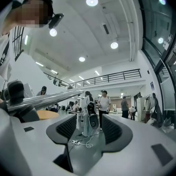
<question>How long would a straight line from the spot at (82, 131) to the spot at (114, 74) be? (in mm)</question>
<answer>4588mm</answer>
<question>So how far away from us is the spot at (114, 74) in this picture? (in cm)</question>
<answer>411.7cm</answer>
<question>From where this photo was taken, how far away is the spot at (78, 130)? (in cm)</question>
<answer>185.0cm</answer>
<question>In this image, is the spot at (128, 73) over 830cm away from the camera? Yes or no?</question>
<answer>No</answer>
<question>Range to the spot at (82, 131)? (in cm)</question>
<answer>184.9cm</answer>
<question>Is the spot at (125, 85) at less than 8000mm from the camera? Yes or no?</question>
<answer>Yes</answer>
